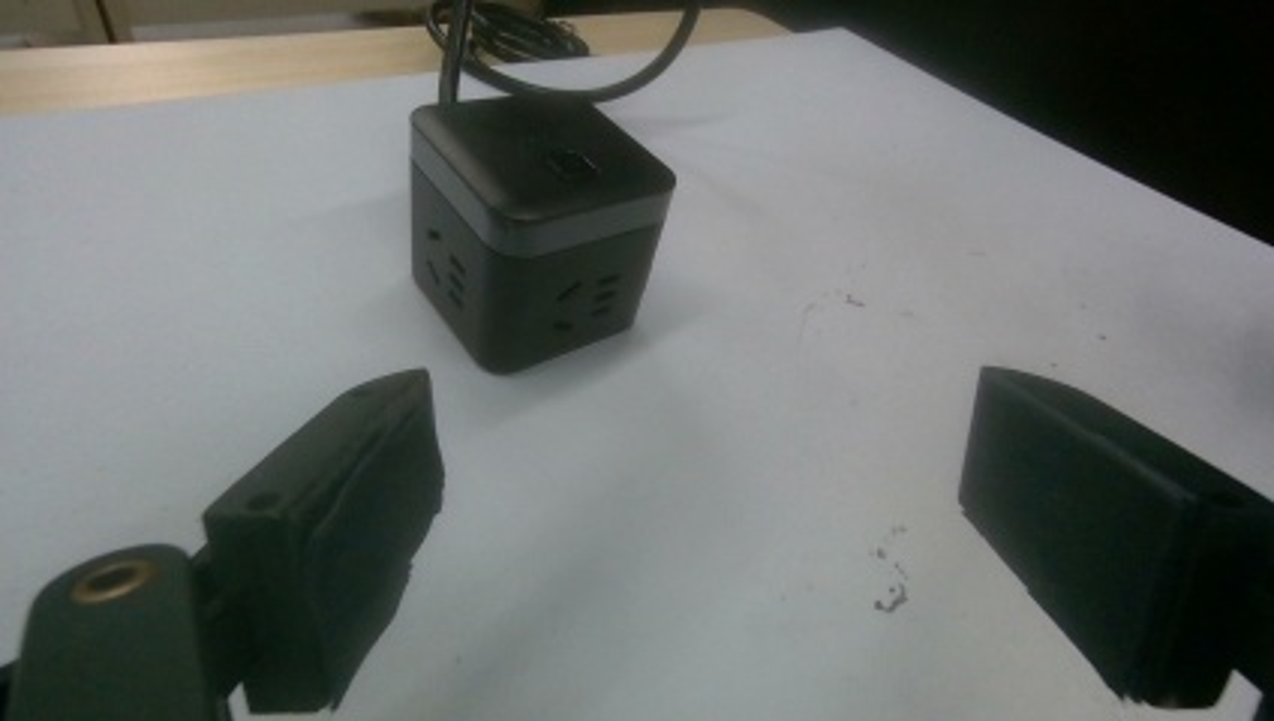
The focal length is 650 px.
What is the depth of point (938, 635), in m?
0.169
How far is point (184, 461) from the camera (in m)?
0.155
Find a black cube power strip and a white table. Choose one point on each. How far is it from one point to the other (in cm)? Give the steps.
Black cube power strip: at (542, 232), depth ≈ 16.4 cm
White table: at (181, 256), depth ≈ 20.2 cm
Gap in the image plane ≈ 11.8 cm
Depth gap = 20.2 - 16.4 = 3.8 cm
Total distance = √(gap in the image plane² + depth gap²) = √(11.8² + 3.8²) = 12.4 cm
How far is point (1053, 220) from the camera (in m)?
0.370
